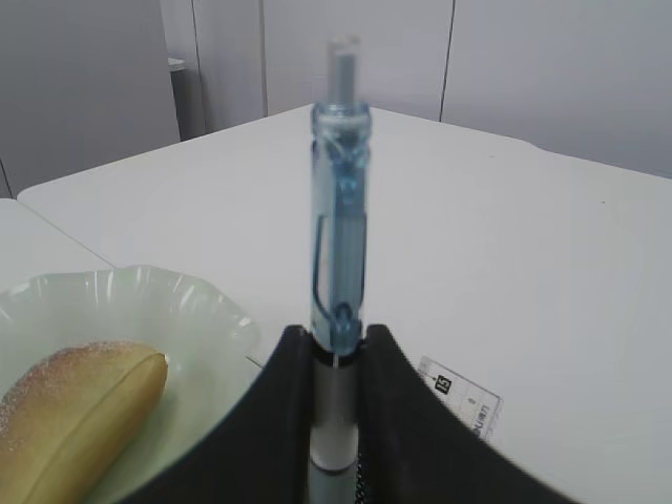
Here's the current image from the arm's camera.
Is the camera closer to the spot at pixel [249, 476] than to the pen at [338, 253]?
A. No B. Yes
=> B
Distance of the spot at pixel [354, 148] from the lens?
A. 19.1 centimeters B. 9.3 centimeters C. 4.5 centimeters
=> B
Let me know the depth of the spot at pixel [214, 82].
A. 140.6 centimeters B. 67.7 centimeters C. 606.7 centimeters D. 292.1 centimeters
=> A
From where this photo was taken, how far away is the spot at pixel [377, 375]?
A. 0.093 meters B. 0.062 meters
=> A
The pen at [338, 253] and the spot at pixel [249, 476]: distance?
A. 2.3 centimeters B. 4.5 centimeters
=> B
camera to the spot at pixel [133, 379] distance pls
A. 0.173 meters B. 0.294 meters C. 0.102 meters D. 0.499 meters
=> B
